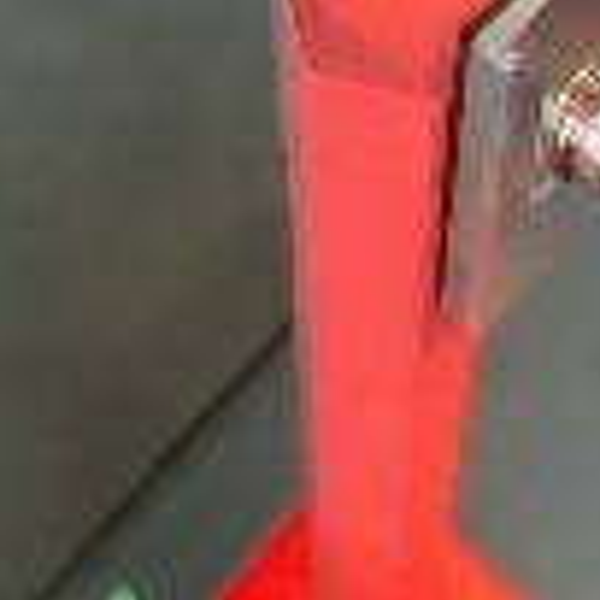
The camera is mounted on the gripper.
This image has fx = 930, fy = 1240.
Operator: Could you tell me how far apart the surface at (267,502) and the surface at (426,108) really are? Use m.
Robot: 0.251 m
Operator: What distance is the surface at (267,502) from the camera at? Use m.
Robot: 0.356 m
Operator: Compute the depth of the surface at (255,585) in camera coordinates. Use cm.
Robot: 28.3 cm
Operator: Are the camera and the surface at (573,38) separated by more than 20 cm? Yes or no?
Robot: No
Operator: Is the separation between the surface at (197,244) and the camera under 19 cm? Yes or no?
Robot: No
